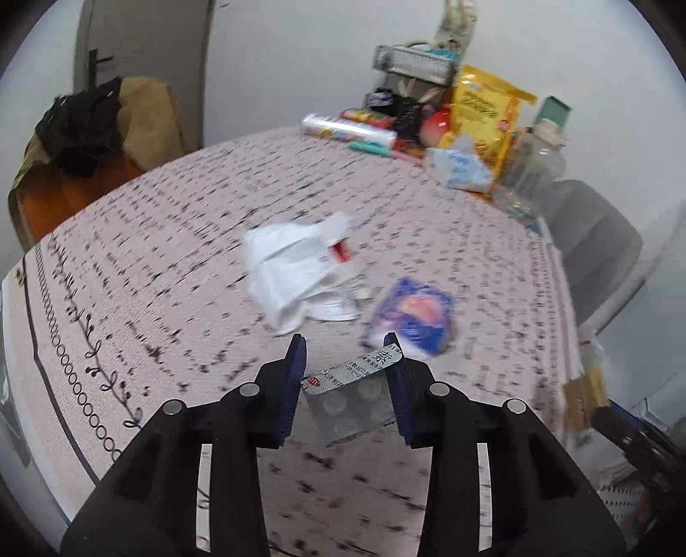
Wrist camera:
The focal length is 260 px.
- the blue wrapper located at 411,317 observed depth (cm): 19.6
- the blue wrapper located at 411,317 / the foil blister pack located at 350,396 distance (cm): 10.1
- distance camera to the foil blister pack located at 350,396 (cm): 11.1
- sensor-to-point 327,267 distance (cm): 19.2
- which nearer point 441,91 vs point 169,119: point 169,119
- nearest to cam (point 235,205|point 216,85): point 235,205
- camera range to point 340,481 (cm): 12.2
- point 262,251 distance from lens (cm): 17.8
